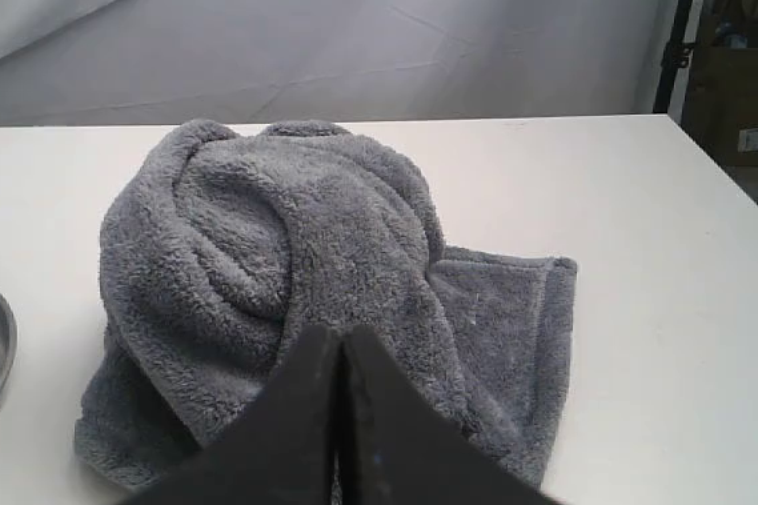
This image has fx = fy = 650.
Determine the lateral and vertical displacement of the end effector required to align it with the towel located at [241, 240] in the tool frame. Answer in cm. Move 4.3 centimeters to the left and 4.7 centimeters down.
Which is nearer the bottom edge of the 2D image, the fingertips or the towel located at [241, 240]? The fingertips are closer to the bottom edge than the towel located at [241, 240].
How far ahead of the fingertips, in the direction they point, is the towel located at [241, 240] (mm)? About 199 millimeters along the axis.
